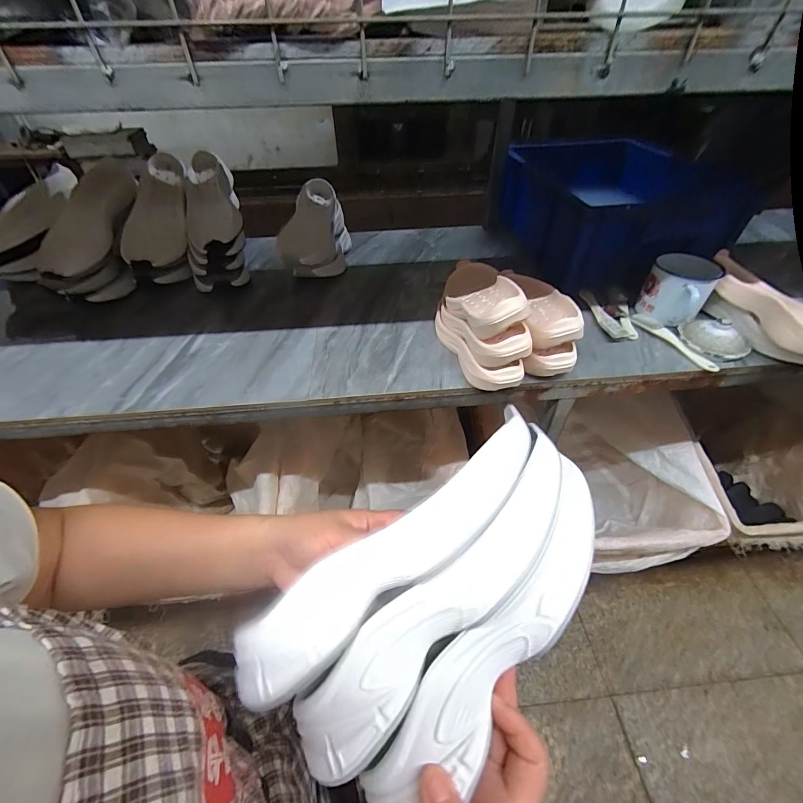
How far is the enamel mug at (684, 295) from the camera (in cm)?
65.5
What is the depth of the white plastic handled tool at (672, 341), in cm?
63.3
